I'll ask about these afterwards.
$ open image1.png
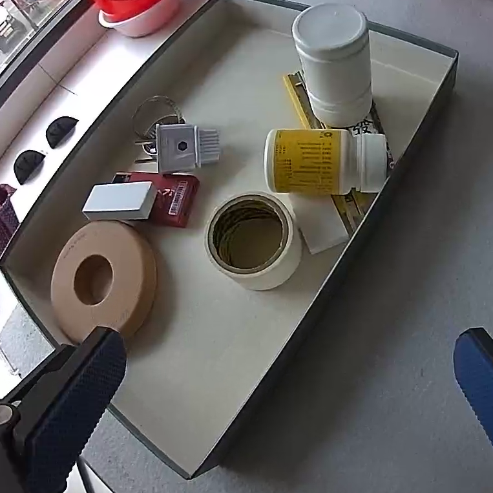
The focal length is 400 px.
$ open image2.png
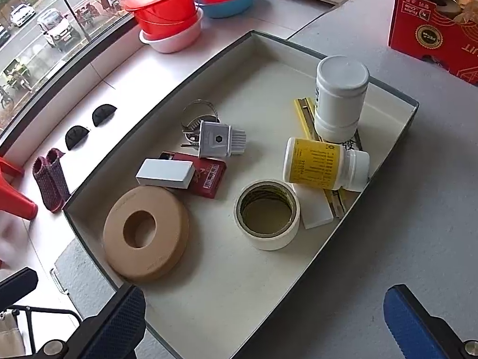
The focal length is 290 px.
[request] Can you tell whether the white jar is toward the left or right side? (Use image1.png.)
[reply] Right
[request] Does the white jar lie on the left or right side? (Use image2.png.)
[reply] Right
